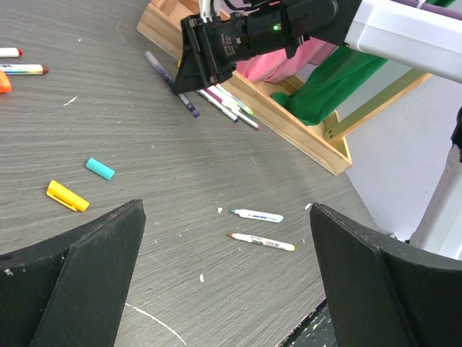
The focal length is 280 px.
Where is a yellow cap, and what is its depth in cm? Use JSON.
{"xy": [56, 191], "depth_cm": 27.4}
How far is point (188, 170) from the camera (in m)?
0.415
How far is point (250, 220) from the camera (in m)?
0.446
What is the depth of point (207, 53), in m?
0.400
